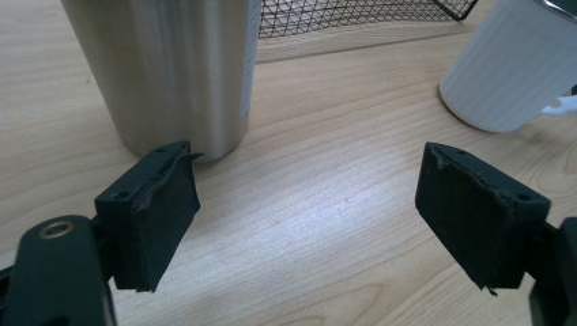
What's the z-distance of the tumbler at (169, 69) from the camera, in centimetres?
12.7 cm.

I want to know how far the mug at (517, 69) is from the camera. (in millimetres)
215 mm.

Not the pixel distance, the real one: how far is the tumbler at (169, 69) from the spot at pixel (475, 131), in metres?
0.257 m.

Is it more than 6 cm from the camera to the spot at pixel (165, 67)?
Yep.

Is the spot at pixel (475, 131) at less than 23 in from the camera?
Yep.

